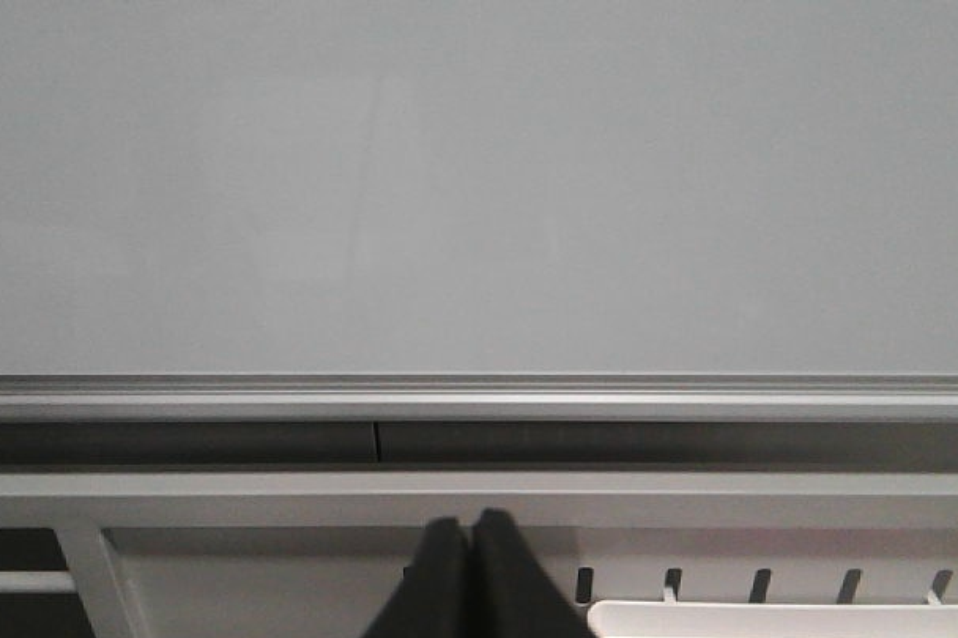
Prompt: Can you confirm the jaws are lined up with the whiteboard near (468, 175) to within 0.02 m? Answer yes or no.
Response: No.

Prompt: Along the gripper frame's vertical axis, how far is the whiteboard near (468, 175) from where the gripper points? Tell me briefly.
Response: Shift 3.8 cm up.

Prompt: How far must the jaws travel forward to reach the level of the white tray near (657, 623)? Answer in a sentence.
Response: Along the tool axis, the white tray near (657, 623) sits beyond the tool tip by 19.7 cm.

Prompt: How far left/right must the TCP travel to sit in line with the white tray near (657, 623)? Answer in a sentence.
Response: In the left-right direction, the white tray near (657, 623) is displaced from the claw by 8.8 cm right.

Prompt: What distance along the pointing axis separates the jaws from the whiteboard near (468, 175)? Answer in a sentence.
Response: Along the tool axis, the whiteboard near (468, 175) sits beyond the tool tip by 16.7 cm.

